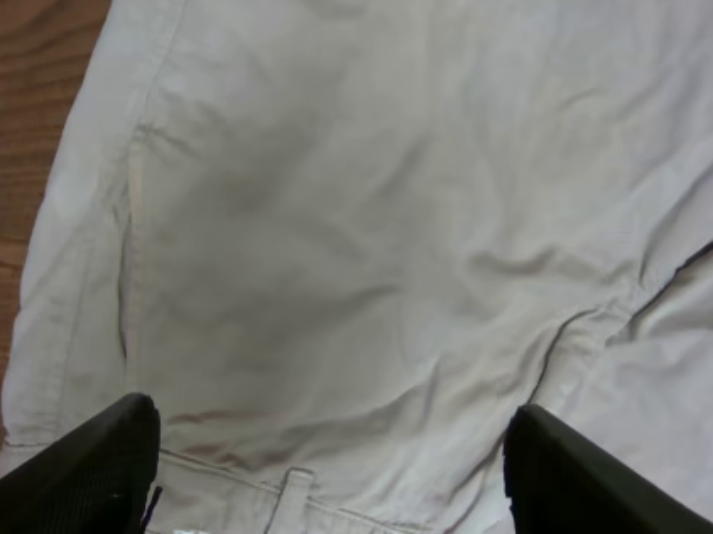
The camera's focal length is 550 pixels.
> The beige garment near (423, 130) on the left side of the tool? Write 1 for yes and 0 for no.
0
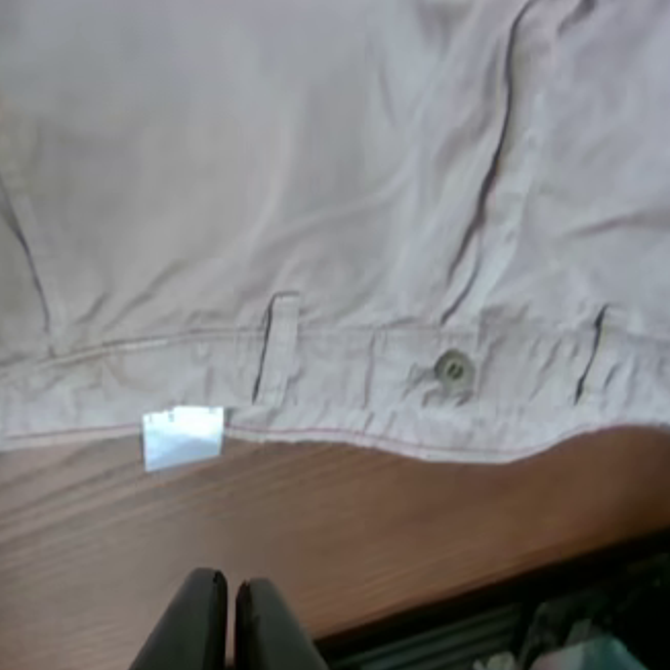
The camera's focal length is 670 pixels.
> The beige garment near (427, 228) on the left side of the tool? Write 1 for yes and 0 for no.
0
